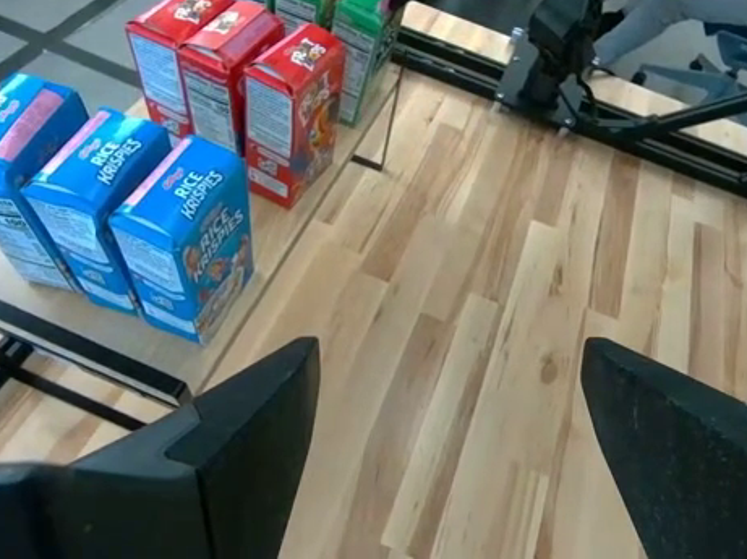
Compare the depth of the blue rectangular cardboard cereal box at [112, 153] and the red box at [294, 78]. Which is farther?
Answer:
The red box
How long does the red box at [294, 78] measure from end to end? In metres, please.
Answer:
0.135 meters
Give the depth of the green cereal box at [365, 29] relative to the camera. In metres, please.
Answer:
0.424 meters
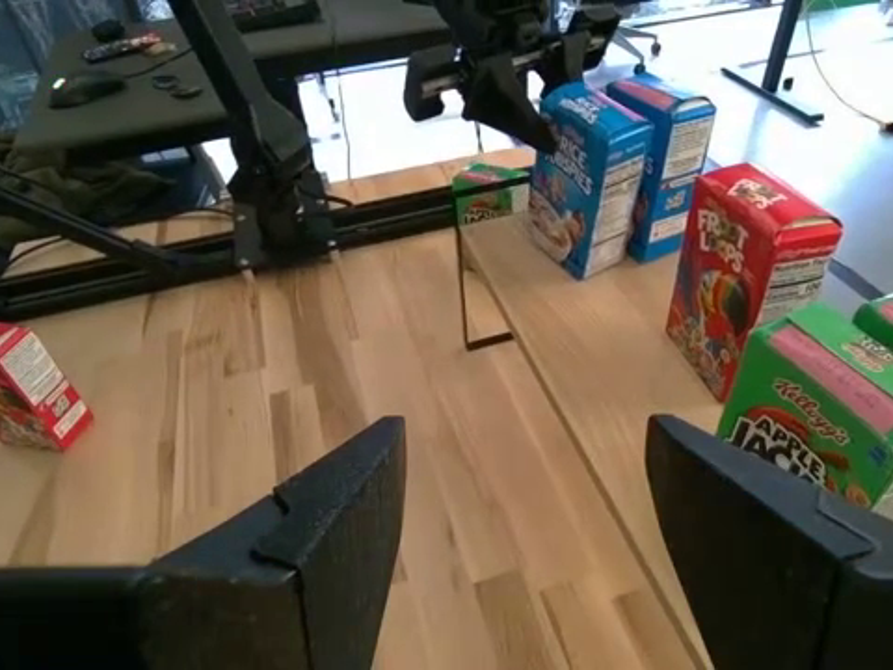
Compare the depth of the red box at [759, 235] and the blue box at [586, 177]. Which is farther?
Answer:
The blue box
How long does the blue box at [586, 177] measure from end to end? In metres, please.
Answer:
0.127 meters
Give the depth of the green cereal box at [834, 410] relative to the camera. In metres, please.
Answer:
0.220 meters
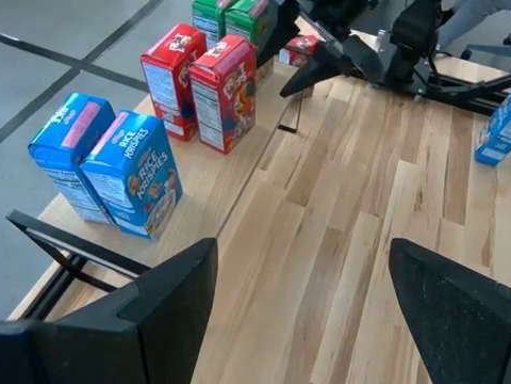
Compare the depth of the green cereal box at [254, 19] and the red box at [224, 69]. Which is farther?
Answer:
The green cereal box
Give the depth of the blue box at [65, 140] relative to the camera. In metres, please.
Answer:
0.293 meters
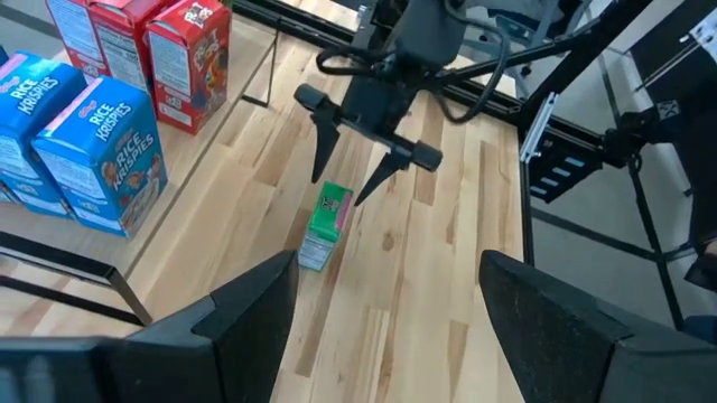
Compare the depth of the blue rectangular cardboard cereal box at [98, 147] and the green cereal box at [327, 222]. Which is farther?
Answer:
The green cereal box
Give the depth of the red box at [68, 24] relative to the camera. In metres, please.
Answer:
0.324 meters
